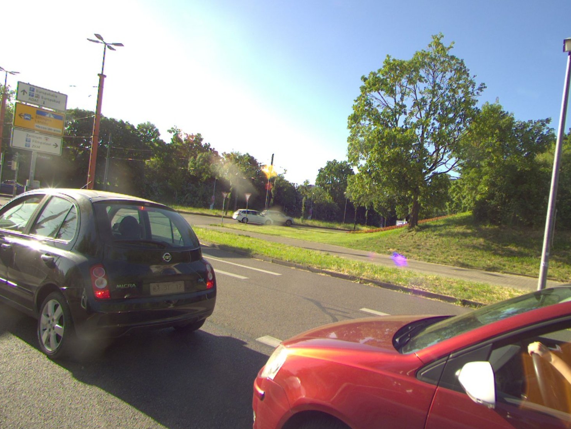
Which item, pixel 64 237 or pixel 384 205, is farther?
pixel 384 205

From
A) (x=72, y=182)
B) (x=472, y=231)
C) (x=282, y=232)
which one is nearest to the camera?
(x=472, y=231)

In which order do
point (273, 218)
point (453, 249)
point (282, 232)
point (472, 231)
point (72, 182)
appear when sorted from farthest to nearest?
1. point (72, 182)
2. point (273, 218)
3. point (282, 232)
4. point (472, 231)
5. point (453, 249)

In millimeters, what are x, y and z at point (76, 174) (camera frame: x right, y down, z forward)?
(-33887, -6231, 65576)

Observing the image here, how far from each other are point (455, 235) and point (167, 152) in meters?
69.1

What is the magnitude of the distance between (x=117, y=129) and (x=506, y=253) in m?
64.9

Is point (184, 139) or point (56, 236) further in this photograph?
point (184, 139)

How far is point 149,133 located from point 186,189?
1231 cm

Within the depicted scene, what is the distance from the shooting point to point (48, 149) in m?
21.8

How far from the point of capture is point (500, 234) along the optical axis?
18907 millimetres

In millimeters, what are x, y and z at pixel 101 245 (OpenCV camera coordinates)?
(-1665, 274, 3616)

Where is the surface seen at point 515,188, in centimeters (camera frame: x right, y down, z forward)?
(1187, -129, 1873)

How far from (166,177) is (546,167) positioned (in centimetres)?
6790

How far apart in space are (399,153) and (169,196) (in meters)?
62.2

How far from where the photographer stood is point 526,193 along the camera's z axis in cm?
1861

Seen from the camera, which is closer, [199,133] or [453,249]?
[453,249]

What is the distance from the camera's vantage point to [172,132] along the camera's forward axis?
3039 inches

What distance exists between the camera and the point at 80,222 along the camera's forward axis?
3.82m

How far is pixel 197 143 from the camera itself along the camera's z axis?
78065 millimetres

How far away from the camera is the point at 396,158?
62.9 feet

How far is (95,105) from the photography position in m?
30.8

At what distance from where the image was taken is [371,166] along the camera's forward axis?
66.6 feet

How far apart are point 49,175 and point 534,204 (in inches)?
2867
